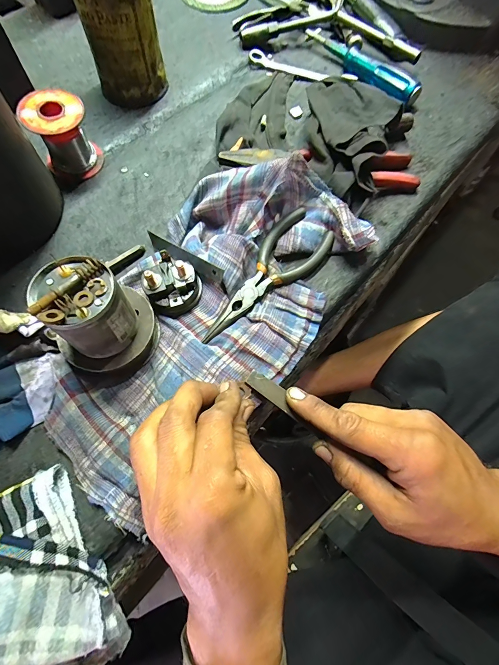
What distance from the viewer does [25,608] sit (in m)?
0.18

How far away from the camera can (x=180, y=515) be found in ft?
0.51

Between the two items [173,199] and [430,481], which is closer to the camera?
[430,481]

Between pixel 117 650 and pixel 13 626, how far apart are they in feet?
0.23

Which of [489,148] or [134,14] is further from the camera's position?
[489,148]

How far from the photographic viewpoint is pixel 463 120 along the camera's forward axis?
0.38m

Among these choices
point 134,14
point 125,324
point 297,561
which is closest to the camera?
point 125,324

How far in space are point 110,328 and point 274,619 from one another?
0.20 m

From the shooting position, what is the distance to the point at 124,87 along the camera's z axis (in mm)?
344

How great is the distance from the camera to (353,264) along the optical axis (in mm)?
292

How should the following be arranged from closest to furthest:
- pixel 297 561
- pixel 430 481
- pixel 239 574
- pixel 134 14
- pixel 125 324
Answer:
pixel 239 574 < pixel 430 481 < pixel 125 324 < pixel 134 14 < pixel 297 561

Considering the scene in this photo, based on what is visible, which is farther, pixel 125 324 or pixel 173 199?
pixel 173 199

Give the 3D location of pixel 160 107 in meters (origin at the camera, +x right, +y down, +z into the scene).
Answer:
(-0.102, -0.260, 0.364)

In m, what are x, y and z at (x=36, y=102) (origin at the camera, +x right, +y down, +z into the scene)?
(-0.186, -0.201, 0.276)

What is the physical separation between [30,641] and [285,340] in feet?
0.79

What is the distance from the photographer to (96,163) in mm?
326

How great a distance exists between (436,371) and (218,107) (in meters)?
0.44

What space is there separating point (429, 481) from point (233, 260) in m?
0.21

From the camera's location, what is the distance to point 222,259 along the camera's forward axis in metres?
0.27

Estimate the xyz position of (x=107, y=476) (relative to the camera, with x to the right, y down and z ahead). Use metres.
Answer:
(-0.096, 0.097, 0.213)

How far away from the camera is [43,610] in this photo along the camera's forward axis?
0.601 ft

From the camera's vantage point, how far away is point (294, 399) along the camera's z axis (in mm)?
233

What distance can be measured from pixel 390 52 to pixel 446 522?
0.53 meters
